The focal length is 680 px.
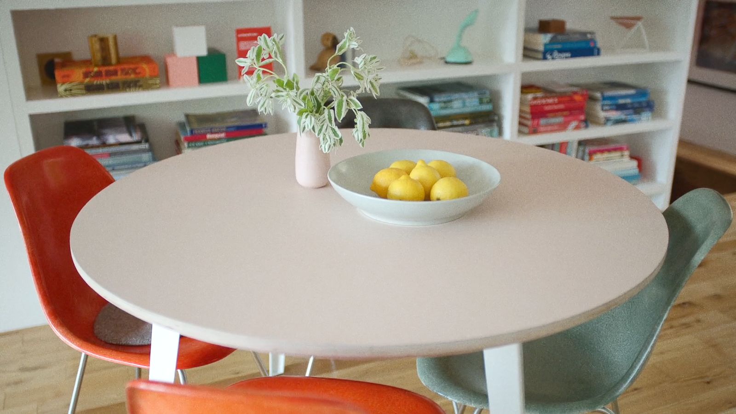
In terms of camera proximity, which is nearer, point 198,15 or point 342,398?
point 342,398

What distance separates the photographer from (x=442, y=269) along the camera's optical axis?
115 centimetres

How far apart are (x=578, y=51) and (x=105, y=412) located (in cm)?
248

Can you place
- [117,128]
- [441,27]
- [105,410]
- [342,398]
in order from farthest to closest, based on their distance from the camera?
[441,27] > [117,128] > [105,410] > [342,398]

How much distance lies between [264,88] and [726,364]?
1.87 meters

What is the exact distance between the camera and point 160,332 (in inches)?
45.8

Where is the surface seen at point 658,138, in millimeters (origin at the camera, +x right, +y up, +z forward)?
(1527, 362, 3566)

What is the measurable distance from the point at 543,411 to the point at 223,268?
654mm

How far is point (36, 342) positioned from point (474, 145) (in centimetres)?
175

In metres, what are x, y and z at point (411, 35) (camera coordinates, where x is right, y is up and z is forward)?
(0.20, 0.79, 3.13)

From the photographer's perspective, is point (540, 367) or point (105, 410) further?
point (105, 410)

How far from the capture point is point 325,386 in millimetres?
1274

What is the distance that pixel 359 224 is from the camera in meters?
1.35

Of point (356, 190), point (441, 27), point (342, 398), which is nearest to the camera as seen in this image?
point (342, 398)

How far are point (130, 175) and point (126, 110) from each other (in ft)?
4.09

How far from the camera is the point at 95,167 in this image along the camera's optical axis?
1.78 metres

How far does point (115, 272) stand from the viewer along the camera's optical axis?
45.3 inches

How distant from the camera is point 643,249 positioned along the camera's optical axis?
1.22 m

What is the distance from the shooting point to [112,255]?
3.98 feet

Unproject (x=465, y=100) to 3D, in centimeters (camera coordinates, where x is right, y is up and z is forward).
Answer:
(44, 48, 306)

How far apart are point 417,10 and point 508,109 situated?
0.62 metres

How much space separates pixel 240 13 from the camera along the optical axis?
2799mm
